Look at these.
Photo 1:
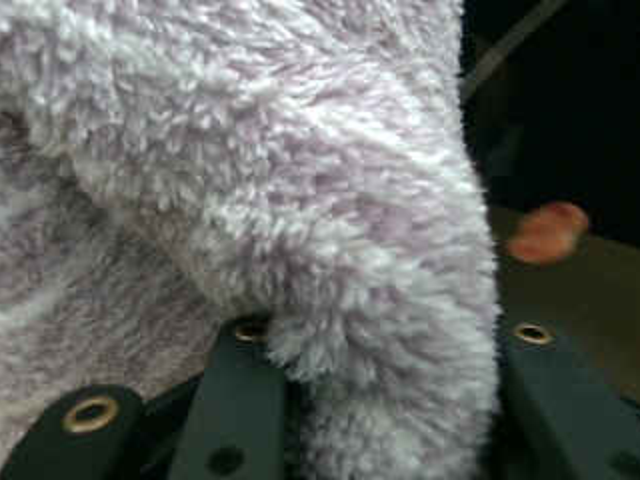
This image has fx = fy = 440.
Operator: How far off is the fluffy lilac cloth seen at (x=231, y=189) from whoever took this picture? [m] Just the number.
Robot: 0.067
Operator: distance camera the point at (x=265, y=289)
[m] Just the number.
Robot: 0.069
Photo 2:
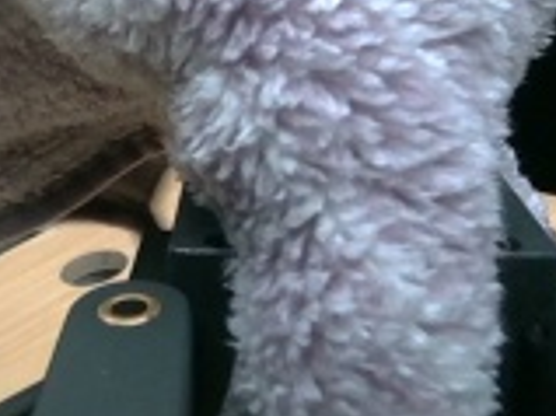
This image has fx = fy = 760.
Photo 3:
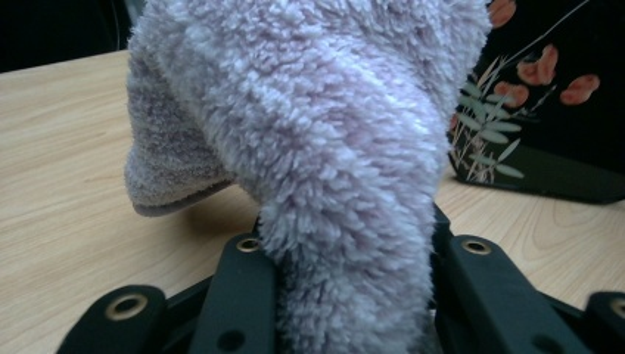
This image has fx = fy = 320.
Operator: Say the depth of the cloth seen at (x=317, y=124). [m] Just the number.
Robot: 0.064
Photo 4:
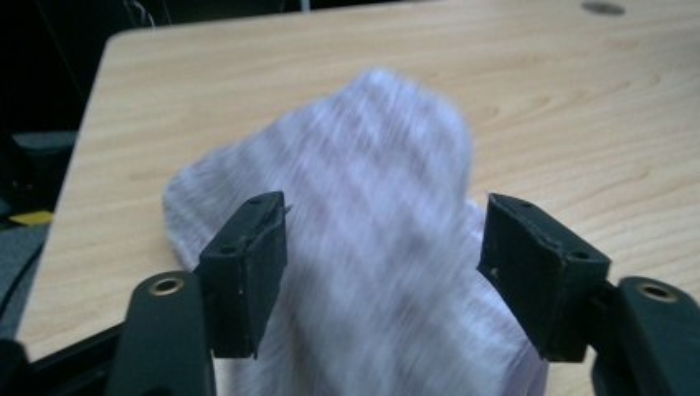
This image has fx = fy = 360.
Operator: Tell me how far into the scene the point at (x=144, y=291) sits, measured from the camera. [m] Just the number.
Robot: 0.065
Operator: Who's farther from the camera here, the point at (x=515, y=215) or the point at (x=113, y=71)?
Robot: point at (x=113, y=71)
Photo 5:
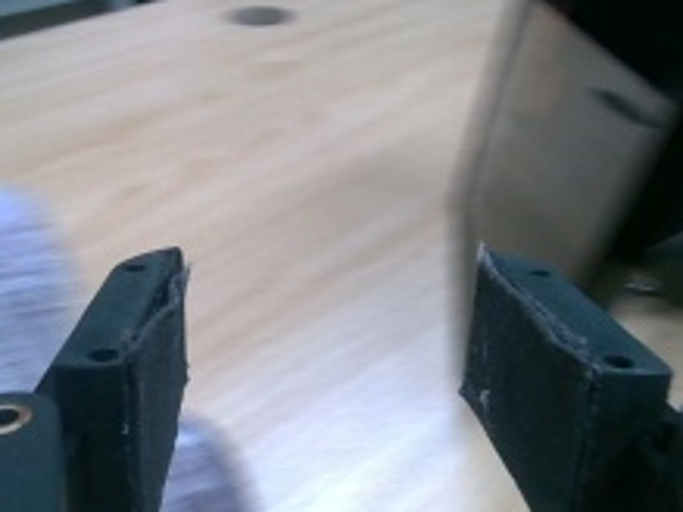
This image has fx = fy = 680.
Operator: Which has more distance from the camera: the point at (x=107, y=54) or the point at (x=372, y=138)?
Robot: point at (x=107, y=54)
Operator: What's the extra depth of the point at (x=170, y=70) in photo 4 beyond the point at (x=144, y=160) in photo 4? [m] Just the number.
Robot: 0.082
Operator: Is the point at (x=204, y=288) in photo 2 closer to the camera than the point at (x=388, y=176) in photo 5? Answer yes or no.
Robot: Yes.
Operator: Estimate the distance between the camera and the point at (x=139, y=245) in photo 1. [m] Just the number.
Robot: 0.092
